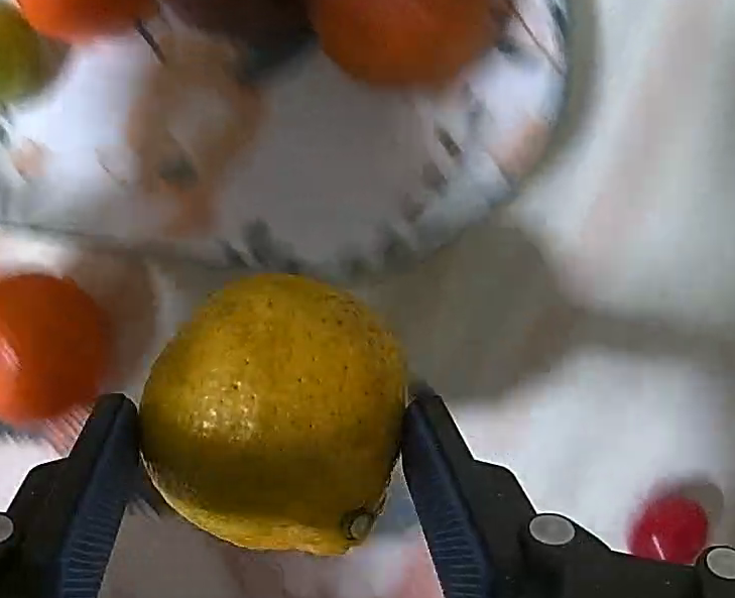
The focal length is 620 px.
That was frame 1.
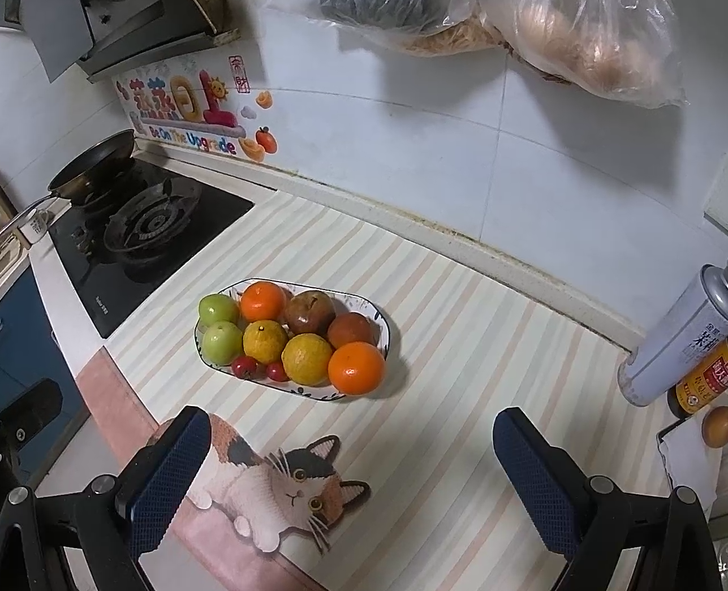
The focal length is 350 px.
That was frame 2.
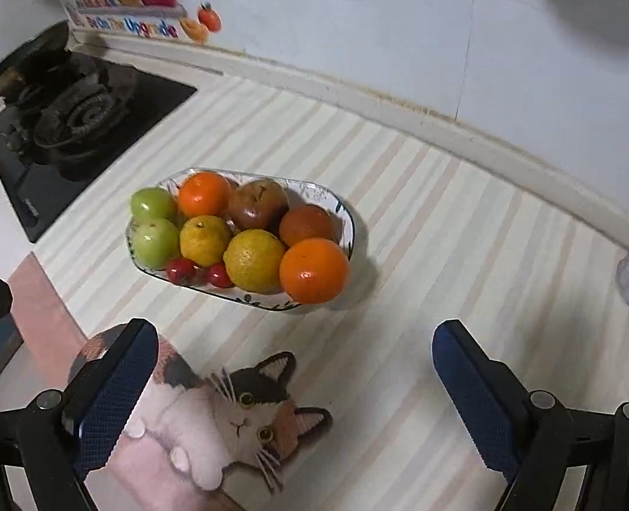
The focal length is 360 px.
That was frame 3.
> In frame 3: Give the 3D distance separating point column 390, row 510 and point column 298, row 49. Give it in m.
0.583 m.
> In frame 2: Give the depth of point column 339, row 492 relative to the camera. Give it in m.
0.344 m.
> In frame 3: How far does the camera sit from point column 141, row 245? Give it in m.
0.359 m.
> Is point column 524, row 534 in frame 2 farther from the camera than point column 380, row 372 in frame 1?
Yes.
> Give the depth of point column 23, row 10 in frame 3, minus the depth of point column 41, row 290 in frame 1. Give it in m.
0.472 m.
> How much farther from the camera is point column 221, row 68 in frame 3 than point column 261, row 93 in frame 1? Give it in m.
0.390 m.
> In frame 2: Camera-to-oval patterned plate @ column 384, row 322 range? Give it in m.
0.447 m.
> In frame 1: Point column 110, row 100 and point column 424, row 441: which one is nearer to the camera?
Point column 424, row 441.
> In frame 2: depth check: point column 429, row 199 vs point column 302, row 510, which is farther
Point column 429, row 199.
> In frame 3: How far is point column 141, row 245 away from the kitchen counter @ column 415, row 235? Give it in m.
0.302 m.
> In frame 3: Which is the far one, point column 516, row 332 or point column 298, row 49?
Point column 298, row 49.
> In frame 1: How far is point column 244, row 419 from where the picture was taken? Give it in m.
0.101 m.
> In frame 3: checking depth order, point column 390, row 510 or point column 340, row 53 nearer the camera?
Point column 390, row 510.
